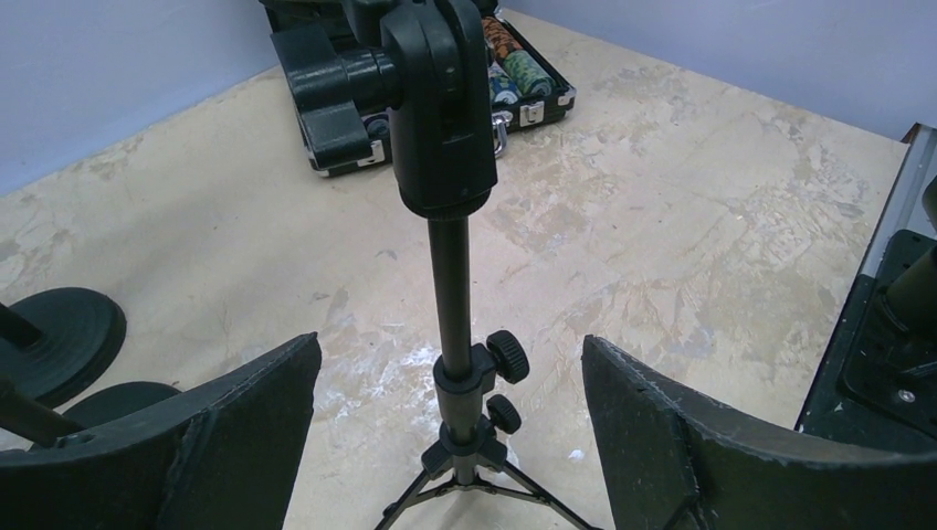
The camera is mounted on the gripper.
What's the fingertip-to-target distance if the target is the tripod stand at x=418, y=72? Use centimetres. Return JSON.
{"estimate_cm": 8.7}

